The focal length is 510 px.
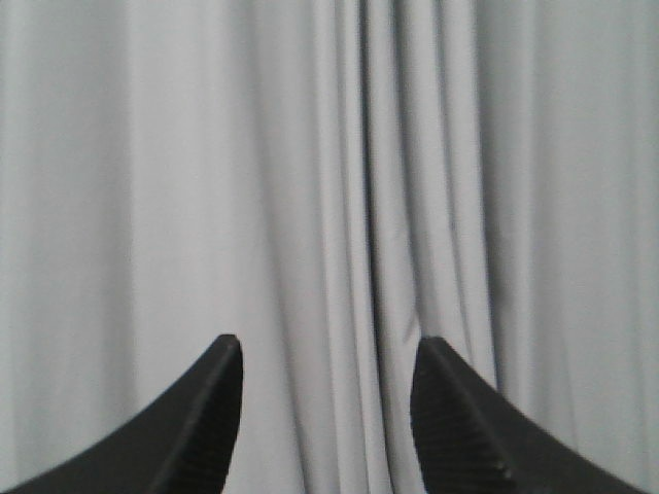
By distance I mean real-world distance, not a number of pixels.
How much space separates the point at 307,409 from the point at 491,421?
0.562m

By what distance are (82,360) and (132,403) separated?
3.06 inches

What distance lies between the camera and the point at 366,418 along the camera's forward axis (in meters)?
0.576

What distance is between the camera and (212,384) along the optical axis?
88 mm

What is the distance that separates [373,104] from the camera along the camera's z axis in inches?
22.75

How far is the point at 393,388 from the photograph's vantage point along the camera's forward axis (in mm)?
593

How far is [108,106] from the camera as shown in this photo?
0.573m

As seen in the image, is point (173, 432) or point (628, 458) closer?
point (173, 432)

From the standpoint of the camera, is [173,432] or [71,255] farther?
[71,255]

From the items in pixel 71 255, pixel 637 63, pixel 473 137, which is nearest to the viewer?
pixel 71 255

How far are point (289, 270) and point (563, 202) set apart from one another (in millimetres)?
362

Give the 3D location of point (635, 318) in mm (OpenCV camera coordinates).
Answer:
(393, 118, 658)

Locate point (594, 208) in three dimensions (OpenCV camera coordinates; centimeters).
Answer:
(35.0, -2.4, 67.6)

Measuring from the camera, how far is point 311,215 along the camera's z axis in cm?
59.7

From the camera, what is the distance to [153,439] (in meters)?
0.072

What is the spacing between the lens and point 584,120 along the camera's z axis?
2.168 feet

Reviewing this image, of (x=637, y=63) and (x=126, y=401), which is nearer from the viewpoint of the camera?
(x=126, y=401)

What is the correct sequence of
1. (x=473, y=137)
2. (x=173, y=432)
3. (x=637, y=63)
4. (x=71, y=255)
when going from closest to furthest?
(x=173, y=432), (x=71, y=255), (x=473, y=137), (x=637, y=63)

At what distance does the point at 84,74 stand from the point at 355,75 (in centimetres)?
29.8

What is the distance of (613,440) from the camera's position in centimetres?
68.0

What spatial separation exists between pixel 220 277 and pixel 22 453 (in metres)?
0.266

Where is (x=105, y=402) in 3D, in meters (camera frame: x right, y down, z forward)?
(-0.244, 0.192, 0.557)

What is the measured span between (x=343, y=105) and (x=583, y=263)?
1.269 ft
